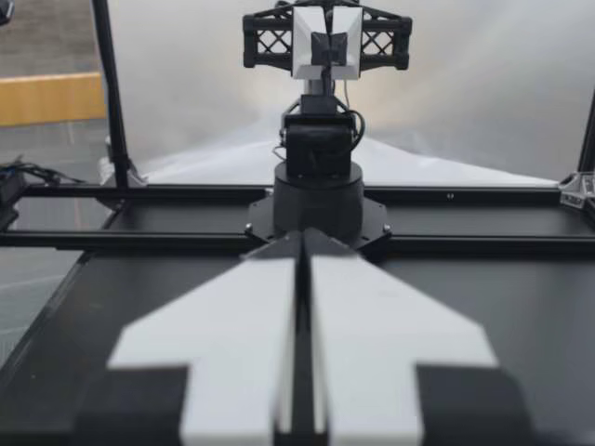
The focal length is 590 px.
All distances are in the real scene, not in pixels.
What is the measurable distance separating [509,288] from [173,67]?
66.1 centimetres

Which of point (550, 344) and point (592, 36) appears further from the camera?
point (592, 36)

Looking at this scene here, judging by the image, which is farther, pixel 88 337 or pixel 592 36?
pixel 592 36

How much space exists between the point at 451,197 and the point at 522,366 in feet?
1.31

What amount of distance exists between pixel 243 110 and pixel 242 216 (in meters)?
0.25

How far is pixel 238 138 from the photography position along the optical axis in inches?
42.66

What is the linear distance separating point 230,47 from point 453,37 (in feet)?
1.20

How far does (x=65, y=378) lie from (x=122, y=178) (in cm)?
53.6

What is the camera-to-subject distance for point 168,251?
0.79 meters

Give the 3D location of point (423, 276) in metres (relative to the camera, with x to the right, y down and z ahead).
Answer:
(0.157, 0.055, 0.721)

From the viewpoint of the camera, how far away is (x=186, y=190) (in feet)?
3.17

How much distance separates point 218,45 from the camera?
39.31 inches

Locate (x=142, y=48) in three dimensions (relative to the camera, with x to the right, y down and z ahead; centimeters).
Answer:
(-25.6, -30.9, 99.8)

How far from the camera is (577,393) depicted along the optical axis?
0.54 meters

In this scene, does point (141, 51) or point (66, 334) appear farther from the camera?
point (141, 51)

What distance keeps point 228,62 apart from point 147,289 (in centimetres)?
47.5

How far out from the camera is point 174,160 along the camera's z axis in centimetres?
109.8

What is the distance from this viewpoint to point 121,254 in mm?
788

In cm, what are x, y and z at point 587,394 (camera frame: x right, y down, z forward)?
(26.6, 14.8, 53.7)

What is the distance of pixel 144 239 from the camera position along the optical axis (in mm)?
795

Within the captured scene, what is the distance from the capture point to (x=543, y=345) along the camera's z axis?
1.968 feet
